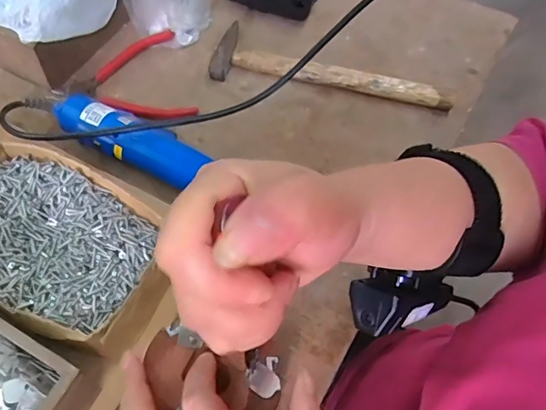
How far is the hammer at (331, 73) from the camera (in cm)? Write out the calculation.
Edges: (208, 69), (451, 102)
Physical size across the view ≈ 25.6 cm
Size in pixels = √((451 - 208)² + (102 - 69)²) = 245 px
Focal length ≈ 480 px
Depth = focal length × physical size / size in pixels = 480 × 25.6 / 245 = 50.2 cm
